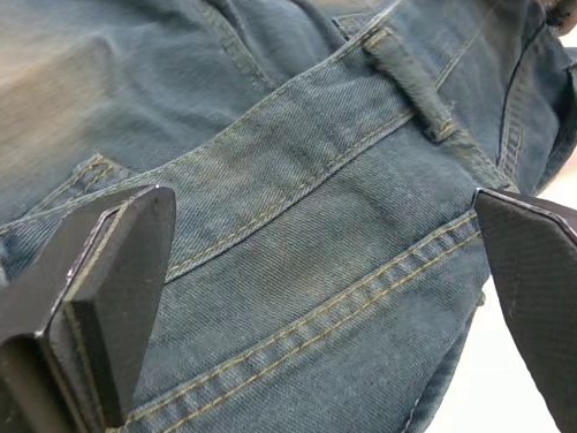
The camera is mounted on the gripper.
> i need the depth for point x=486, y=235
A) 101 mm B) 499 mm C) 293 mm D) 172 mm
A
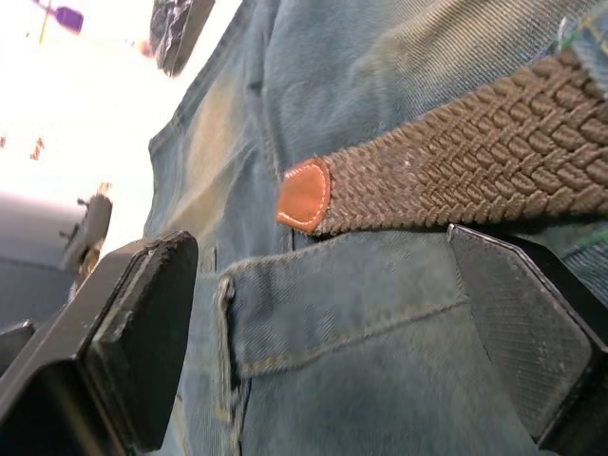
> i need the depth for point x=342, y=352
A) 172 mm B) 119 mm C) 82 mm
B
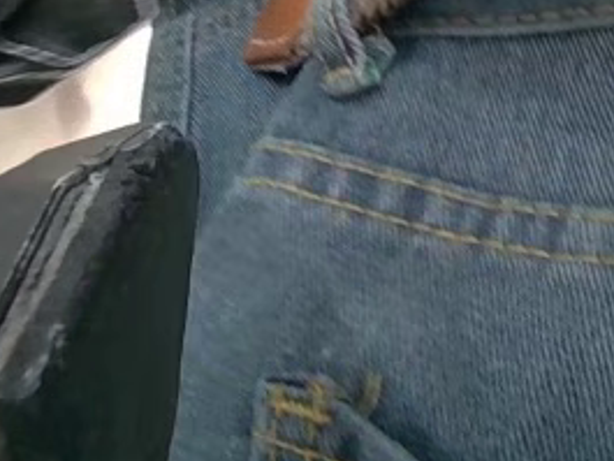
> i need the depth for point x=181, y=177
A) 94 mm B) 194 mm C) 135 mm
A
